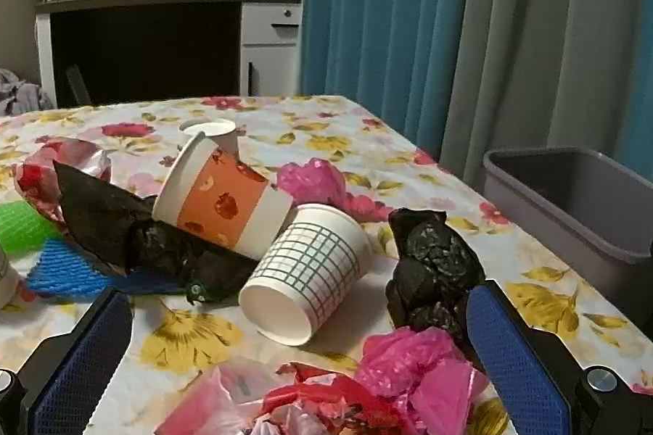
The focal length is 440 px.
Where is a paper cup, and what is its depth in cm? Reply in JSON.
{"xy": [310, 267], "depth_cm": 26.0}
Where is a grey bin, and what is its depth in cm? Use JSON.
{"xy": [588, 209], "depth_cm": 53.2}
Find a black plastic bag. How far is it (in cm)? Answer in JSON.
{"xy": [109, 222], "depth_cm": 27.2}
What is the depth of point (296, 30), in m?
1.502
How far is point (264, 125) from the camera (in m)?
0.638
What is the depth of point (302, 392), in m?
0.182
